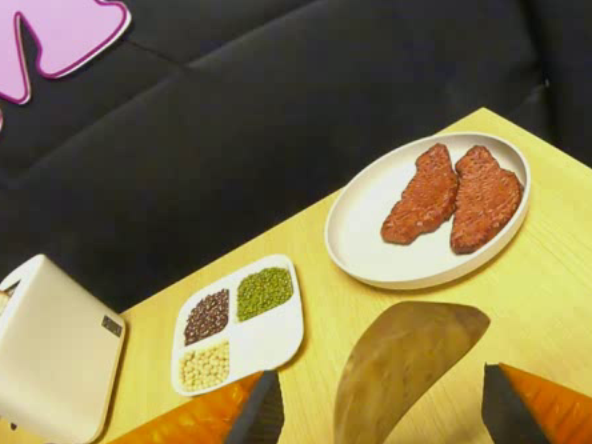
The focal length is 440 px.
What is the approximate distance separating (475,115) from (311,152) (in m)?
0.25

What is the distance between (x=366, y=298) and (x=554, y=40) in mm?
639

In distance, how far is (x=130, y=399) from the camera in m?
0.42

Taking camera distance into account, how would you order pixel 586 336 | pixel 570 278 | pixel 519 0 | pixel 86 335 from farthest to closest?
pixel 519 0, pixel 86 335, pixel 570 278, pixel 586 336

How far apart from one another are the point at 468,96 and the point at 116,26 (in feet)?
1.89

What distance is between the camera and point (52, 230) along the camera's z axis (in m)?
0.57

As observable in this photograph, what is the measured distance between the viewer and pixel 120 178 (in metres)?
0.57

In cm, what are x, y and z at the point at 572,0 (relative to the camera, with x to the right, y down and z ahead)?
(44.8, -42.0, 50.8)

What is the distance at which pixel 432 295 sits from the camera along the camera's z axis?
1.068ft

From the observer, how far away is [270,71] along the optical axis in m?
0.56

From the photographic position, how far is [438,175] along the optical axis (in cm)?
40.6

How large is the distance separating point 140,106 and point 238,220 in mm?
241

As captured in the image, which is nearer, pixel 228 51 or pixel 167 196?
pixel 228 51

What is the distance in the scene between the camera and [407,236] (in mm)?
378

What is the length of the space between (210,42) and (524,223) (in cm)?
46.0

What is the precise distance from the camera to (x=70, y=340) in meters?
0.42

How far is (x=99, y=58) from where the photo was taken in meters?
0.49

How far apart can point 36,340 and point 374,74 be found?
60.5cm

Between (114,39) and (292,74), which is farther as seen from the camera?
(292,74)

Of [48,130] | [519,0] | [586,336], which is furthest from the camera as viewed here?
[519,0]

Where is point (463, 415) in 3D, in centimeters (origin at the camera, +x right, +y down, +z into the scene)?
(10.1, 14.5, 23.4)

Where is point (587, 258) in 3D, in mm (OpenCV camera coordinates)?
(216, 36, 266)

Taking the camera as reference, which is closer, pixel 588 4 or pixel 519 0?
pixel 588 4
